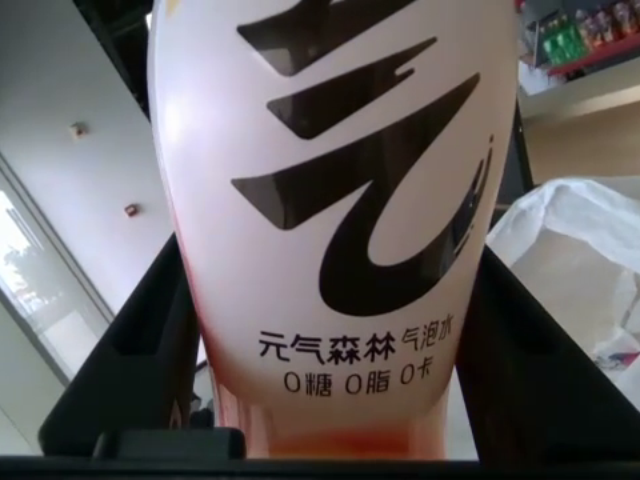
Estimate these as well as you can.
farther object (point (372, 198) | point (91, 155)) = point (91, 155)
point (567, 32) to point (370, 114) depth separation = 205.8 cm
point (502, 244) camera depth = 52.5 cm
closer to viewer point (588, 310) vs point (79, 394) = point (79, 394)
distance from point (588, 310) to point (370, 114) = 54.5 cm
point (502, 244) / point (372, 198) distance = 50.2 cm
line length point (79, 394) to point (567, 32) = 257.5 cm
